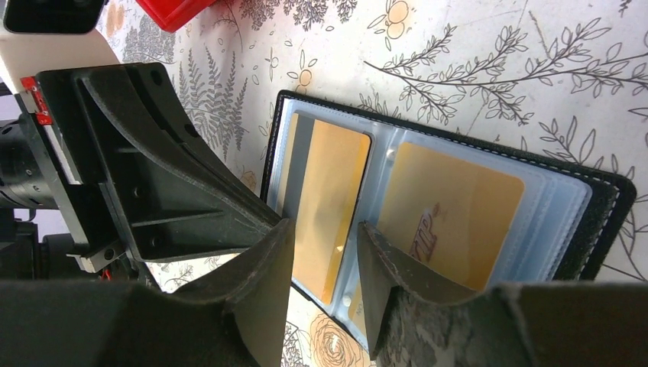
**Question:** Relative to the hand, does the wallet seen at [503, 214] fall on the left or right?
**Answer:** right

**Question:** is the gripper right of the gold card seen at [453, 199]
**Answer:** no

